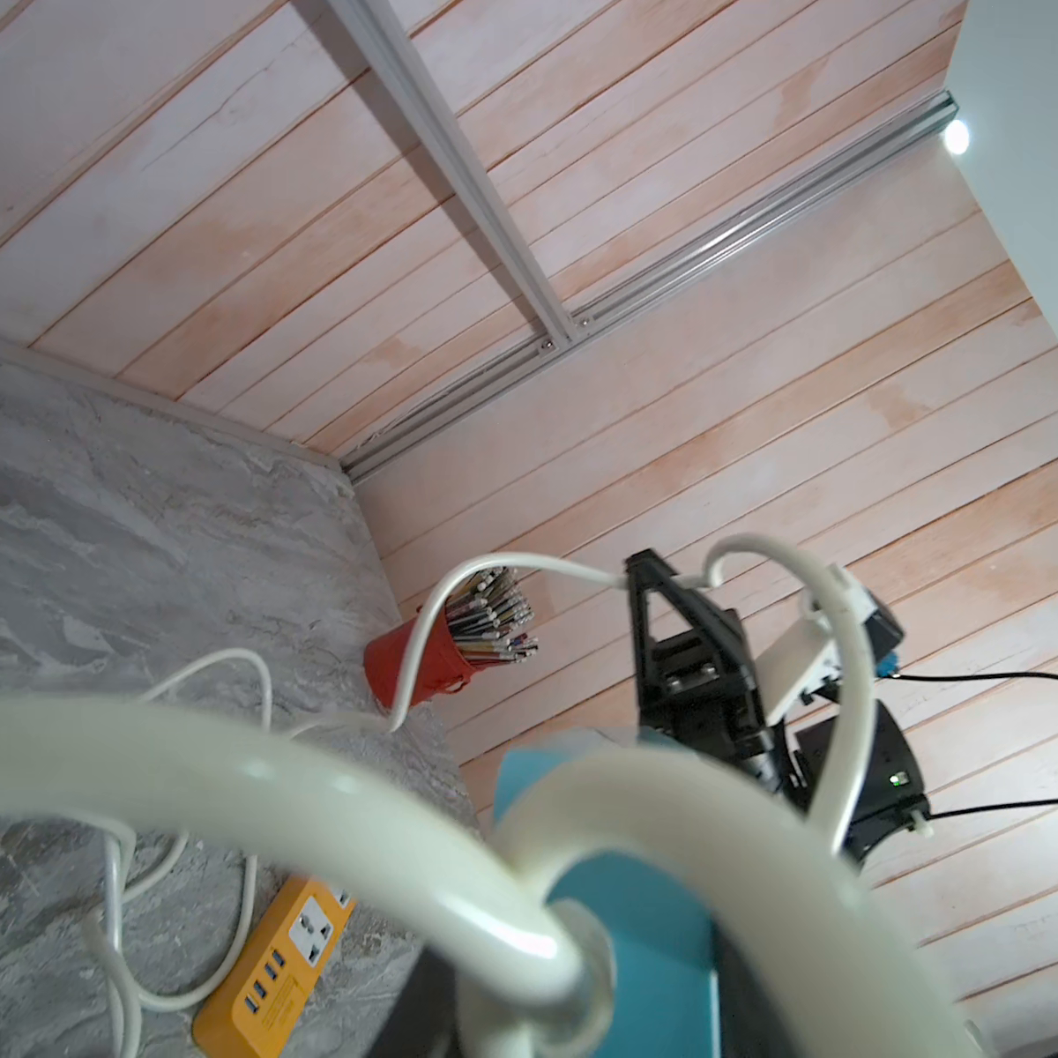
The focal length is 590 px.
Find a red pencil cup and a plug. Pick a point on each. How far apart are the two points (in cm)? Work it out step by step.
Red pencil cup: pixel (443, 674), depth ≈ 68.4 cm
Plug: pixel (249, 1016), depth ≈ 37.6 cm
Gap in the image plane ≈ 14.3 cm
Depth gap = 68.4 − 37.6 = 30.8 cm
Distance = √(gap in the image plane² + depth gap²) = √(14.3² + 30.8²) = 34.0 cm
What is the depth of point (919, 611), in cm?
76.1
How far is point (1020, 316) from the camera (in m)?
0.755
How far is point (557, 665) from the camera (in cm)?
84.2
